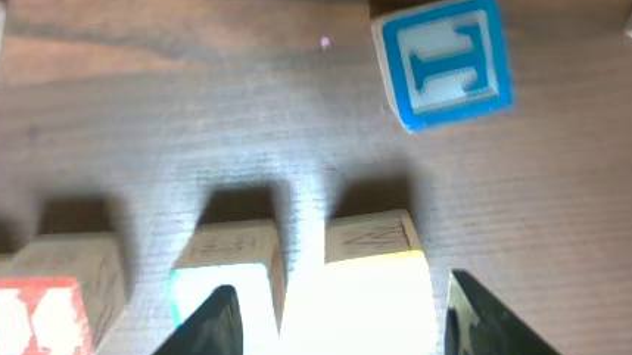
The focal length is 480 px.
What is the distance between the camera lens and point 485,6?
115 mm

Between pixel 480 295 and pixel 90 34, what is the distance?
0.137m

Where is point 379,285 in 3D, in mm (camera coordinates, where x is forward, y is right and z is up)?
(138, 18, -30)

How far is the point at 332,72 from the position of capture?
0.152m

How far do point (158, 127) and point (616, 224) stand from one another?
0.530 ft

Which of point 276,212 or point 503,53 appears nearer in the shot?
point 503,53

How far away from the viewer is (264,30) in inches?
5.83

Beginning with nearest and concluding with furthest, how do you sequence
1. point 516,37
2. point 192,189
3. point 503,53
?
point 503,53
point 516,37
point 192,189

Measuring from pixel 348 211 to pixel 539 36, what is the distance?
85 mm

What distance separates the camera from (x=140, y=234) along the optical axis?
17.2 centimetres

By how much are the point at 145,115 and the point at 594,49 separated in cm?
14.7

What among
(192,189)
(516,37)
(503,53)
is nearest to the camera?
(503,53)

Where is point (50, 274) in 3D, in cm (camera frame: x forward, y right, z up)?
(14.8, -8.0, -2.9)

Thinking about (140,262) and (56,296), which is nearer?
(56,296)

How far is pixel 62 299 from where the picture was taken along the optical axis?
5.82 inches

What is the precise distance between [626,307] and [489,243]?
0.059 m

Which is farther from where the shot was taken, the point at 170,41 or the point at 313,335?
the point at 313,335

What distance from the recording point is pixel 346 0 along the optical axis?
14.4cm

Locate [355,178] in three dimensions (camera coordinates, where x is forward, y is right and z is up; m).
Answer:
(0.163, 0.014, 0.000)

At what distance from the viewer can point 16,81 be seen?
15.6cm

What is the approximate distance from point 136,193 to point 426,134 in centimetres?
10.1

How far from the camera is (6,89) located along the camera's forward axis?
157 millimetres

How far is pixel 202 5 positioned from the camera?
14.6 centimetres
